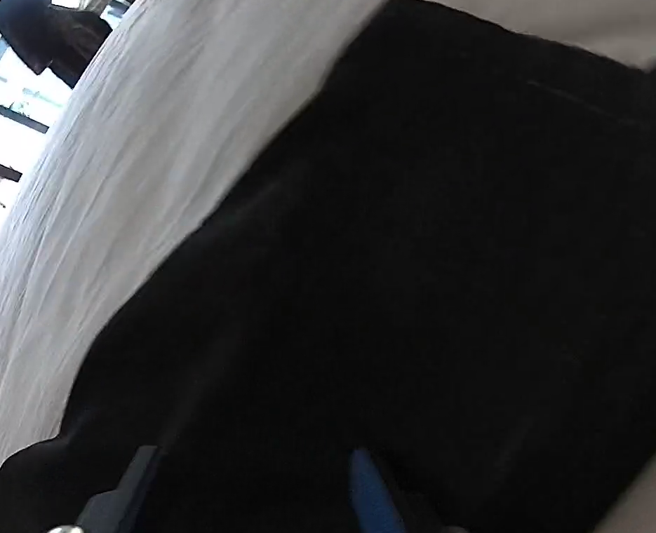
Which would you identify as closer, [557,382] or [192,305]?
[557,382]

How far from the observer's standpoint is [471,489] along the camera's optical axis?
0.317 ft

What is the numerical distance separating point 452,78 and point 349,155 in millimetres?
53

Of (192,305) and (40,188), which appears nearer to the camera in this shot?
(192,305)

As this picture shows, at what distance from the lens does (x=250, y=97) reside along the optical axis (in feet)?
0.879

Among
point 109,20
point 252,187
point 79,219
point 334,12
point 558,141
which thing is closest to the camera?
point 558,141

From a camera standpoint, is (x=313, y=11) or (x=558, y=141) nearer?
(x=558, y=141)

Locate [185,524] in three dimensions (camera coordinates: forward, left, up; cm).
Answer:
(13.9, 5.4, -10.0)

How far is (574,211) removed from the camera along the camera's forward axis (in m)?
0.111

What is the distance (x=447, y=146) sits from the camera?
0.146 m

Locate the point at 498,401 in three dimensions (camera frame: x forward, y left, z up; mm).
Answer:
(104, -46, -33)

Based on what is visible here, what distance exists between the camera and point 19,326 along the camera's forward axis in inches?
18.36

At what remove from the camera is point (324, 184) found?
0.561 ft

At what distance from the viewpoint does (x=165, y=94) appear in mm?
397

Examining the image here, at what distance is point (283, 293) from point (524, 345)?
89 millimetres

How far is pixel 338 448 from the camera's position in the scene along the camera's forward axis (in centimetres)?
12.7

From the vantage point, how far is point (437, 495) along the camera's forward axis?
0.101 metres

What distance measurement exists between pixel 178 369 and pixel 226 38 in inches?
12.54

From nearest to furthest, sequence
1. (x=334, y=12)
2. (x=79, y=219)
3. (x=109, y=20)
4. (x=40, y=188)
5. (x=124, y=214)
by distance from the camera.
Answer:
(x=334, y=12)
(x=124, y=214)
(x=79, y=219)
(x=40, y=188)
(x=109, y=20)

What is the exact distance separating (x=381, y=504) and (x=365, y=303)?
0.068 meters

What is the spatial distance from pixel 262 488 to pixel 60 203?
0.582 meters

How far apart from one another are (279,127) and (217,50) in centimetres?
19.2

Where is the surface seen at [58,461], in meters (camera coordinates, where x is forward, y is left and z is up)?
(0.184, 0.146, -0.103)
